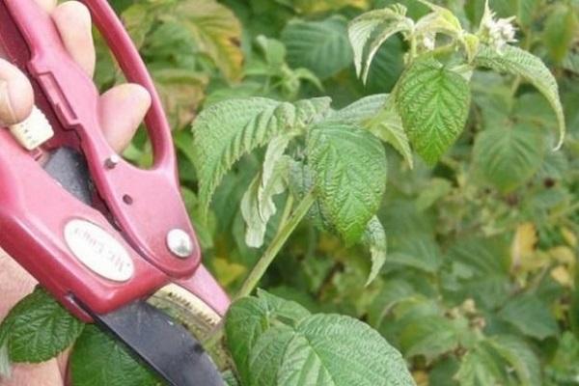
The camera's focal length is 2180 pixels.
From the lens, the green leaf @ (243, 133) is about 0.80 m away.
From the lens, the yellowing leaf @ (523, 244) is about 1.35 m away.
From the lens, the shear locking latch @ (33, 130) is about 0.75 m away.
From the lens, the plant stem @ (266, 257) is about 0.81 m away.
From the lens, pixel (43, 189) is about 0.74 m away.
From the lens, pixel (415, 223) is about 1.24 m away.
